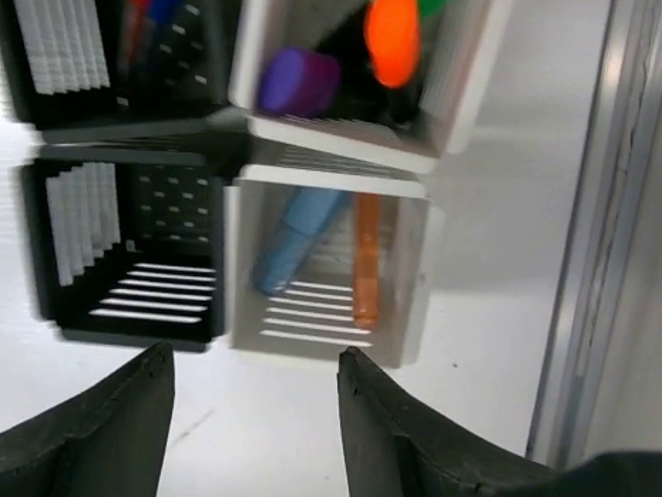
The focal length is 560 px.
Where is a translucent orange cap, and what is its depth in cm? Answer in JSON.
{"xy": [392, 26], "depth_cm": 19.2}
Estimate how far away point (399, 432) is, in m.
0.087
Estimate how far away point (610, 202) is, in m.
0.310
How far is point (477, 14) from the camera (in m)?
0.199
